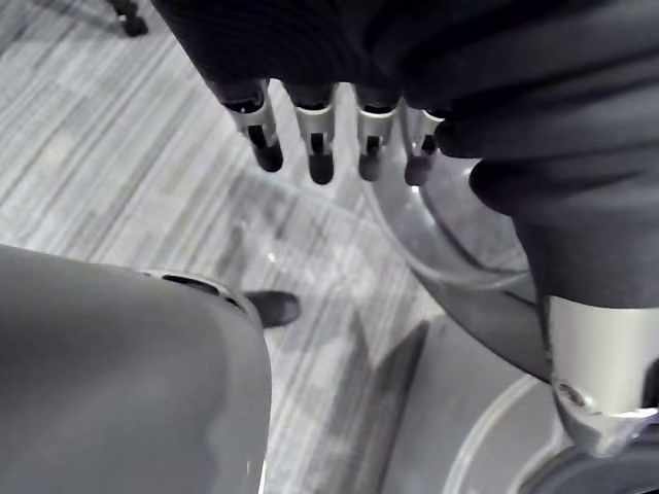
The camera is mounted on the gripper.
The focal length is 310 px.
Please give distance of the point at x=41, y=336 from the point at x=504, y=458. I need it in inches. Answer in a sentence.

A straight line from the point at x=41, y=336 to the point at x=504, y=458 would be 16.1 in long.

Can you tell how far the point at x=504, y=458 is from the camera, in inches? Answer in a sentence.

From where the picture was taken, the point at x=504, y=458 is about 13.0 in away.

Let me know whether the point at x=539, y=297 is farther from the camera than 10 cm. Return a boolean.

false

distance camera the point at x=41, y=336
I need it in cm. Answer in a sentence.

In this image, the depth of the point at x=41, y=336 is roughly 9.4 cm.

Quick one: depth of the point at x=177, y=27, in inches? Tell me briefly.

The depth of the point at x=177, y=27 is 3.1 in.

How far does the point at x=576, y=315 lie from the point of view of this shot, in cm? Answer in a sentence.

The point at x=576, y=315 appears at a camera distance of 6.8 cm.

